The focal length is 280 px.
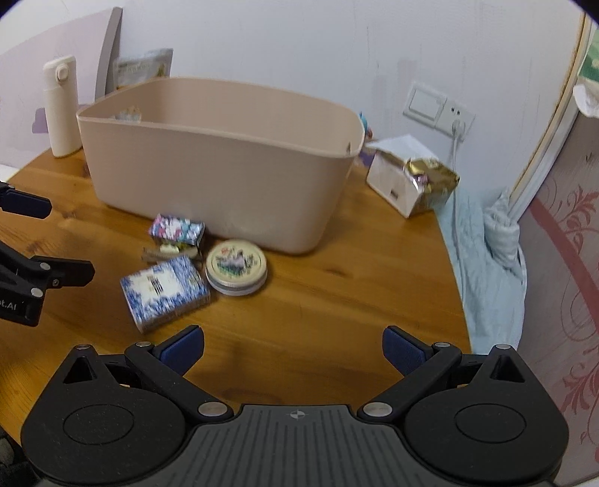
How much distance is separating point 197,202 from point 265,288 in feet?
0.326

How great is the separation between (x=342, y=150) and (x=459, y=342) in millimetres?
267

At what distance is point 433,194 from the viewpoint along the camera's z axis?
0.367m

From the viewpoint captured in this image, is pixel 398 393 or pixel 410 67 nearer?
pixel 398 393

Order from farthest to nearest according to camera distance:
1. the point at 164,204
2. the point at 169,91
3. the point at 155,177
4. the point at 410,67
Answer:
the point at 410,67
the point at 169,91
the point at 164,204
the point at 155,177

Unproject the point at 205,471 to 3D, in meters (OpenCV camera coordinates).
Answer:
(-0.016, 0.037, 0.037)

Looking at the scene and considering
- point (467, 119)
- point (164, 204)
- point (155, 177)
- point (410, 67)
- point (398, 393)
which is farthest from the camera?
point (467, 119)

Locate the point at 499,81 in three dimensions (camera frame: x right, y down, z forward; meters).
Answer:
(0.482, -0.433, 0.424)

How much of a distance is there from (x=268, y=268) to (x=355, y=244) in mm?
112

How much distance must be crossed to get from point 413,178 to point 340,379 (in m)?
0.293

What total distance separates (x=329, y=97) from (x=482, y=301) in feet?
1.746

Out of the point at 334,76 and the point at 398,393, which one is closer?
the point at 398,393

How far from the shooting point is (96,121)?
17.9 cm

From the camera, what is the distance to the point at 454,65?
43.8cm

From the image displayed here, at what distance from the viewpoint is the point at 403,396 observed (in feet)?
0.203

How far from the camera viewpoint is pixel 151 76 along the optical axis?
0.389m

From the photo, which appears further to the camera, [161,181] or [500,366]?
[161,181]

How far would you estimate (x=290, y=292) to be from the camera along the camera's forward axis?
0.252 metres

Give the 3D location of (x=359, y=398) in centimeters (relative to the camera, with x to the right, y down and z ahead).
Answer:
(4.7, 10.5, 19.4)

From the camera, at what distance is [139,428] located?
44 mm

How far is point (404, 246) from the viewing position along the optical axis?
1.113 feet

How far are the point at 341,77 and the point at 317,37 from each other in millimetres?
113

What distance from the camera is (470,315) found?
1.250ft
